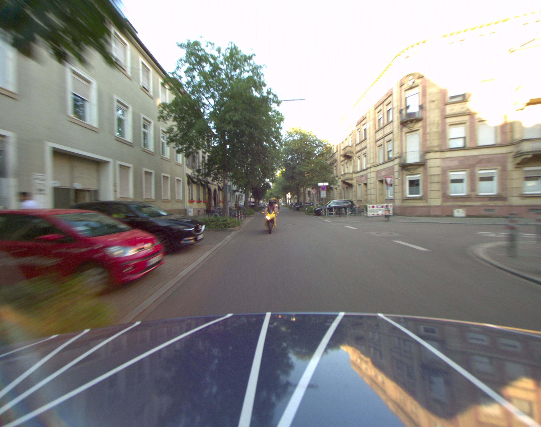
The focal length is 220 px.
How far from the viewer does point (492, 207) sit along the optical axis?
51.0ft

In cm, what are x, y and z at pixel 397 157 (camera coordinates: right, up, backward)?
(1098, 487, -1865)

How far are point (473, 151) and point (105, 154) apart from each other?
945 inches

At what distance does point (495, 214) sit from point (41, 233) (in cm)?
2340

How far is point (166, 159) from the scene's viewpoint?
58.1 ft

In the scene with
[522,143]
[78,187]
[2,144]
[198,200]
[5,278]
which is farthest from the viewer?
[198,200]

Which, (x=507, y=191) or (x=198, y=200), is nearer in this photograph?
(x=507, y=191)

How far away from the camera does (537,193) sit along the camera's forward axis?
14.7 metres

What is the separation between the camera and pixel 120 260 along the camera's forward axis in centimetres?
389

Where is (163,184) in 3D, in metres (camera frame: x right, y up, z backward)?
(-8.72, 2.37, -17.54)

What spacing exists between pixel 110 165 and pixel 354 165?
26219mm

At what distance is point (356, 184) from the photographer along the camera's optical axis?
28.3m

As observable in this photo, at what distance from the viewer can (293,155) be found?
39.2 metres

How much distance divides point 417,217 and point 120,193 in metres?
21.1

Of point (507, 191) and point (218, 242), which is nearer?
point (218, 242)

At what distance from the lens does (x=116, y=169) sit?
12.0 m

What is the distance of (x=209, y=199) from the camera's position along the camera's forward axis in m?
31.1

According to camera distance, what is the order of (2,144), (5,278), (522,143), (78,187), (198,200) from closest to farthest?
1. (5,278)
2. (2,144)
3. (78,187)
4. (522,143)
5. (198,200)

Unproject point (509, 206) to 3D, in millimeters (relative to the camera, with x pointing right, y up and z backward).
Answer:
(16624, 493, -15199)

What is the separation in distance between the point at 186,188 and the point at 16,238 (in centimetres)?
1855

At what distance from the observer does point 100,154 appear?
10.8 meters

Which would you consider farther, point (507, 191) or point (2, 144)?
point (507, 191)

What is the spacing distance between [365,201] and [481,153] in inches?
463
